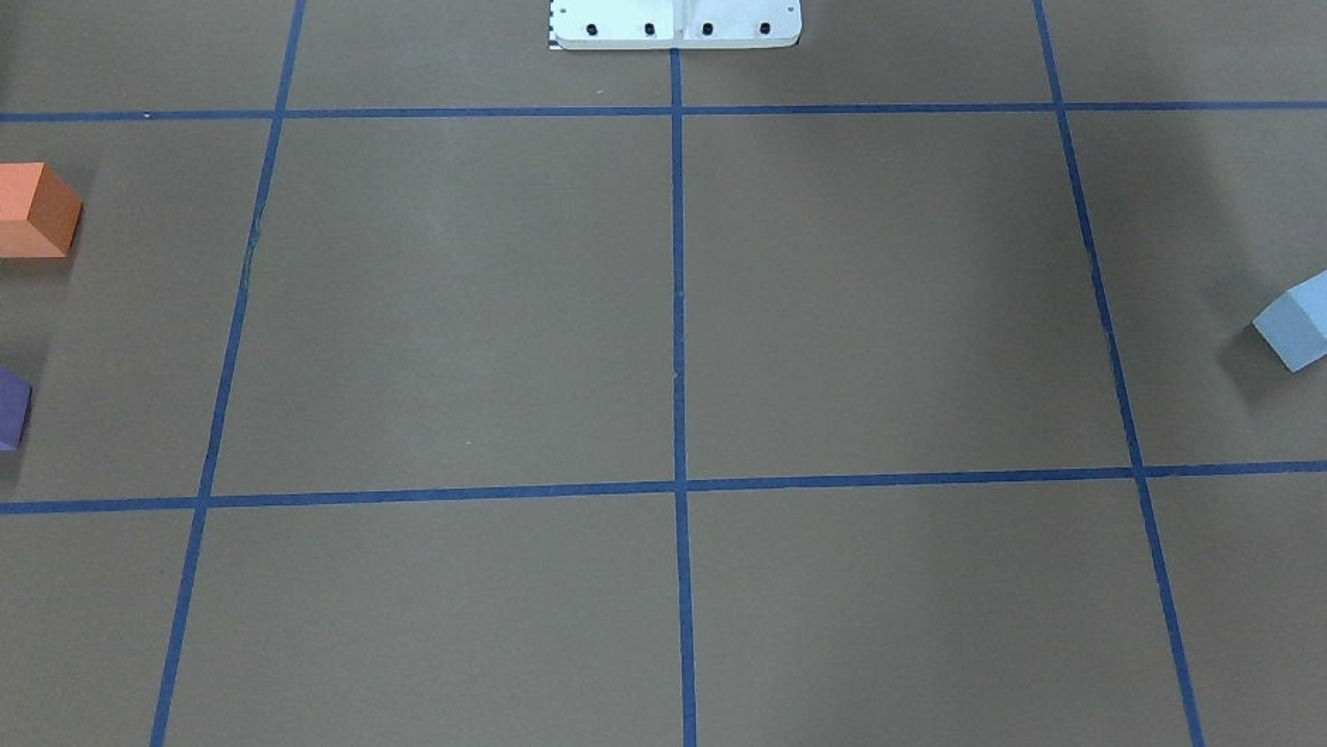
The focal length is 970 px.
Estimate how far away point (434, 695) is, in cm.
75.5
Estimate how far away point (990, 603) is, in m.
0.805
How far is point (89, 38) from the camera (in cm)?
99.5
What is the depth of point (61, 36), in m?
0.997
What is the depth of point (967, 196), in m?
0.968
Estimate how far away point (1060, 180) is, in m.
0.981
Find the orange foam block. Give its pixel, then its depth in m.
(17, 209), 0.842 m
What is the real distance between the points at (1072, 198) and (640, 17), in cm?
48.1
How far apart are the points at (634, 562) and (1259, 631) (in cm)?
52.1
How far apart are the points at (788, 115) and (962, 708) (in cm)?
59.2
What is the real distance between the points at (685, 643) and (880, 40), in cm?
66.0
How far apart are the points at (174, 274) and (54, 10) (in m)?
0.363
